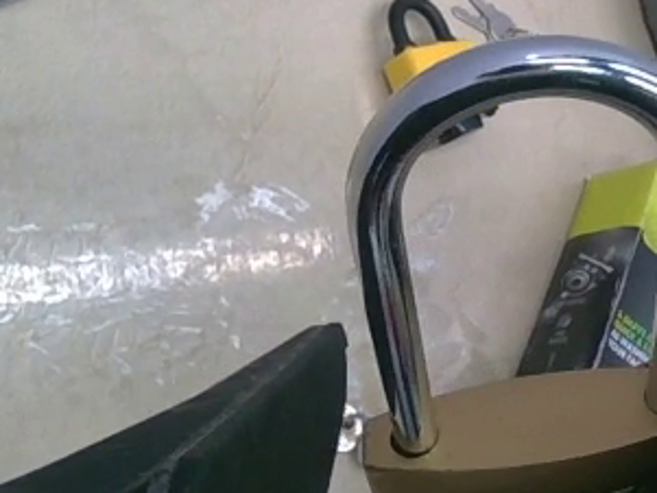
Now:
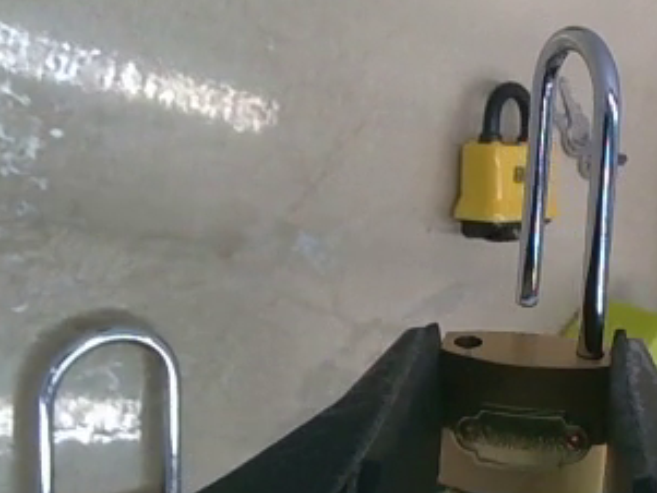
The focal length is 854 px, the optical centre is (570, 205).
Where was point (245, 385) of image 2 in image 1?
[259, 341]
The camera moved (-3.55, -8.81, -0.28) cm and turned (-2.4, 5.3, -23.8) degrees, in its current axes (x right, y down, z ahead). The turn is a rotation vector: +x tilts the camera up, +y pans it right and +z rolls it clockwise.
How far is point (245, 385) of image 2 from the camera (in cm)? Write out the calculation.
Match in image 1: (259, 341)
Lens distortion: small
Corrected for the turn = (259, 341) rotated by (2.4, -5.3, 23.8) degrees = (147, 152)
Parallax in y = 152 - 385 = -233 px
Pixels from centre = 152 - 205 = -53 px
Depth = (focal length * move down - pixels from centre * move ahead) / parallax = (854 * (-8.81) - (-53) * (-0.28)) / (-233) = (-7523.74 - 14.84) / (-233) = -7538.58 / (-233) = 32.4 cm
